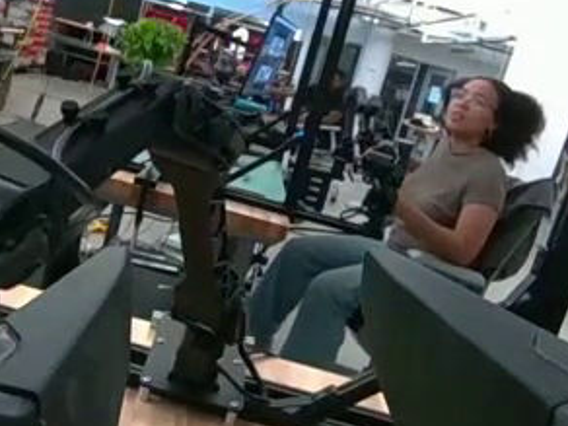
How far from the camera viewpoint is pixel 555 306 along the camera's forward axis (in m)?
0.746

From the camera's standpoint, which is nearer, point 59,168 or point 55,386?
point 55,386

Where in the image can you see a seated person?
(434, 205)

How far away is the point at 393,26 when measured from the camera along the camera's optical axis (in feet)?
16.808

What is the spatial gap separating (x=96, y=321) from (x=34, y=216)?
271 millimetres

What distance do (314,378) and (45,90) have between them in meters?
4.963

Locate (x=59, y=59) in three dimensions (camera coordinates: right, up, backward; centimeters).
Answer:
(-191.3, 130.7, -511.2)

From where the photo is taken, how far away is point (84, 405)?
73mm

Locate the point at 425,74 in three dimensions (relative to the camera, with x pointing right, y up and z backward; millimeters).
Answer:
(1112, 1110, -5141)

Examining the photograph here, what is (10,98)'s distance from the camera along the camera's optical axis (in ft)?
16.596

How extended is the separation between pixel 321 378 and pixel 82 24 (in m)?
4.883

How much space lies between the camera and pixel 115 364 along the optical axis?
0.087m

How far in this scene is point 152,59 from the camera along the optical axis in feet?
6.428

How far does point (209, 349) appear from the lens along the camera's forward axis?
2.446 ft

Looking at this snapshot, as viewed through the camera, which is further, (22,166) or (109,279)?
(22,166)

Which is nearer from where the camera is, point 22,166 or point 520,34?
point 22,166

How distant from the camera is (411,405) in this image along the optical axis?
0.299 feet

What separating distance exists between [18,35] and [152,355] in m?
4.966
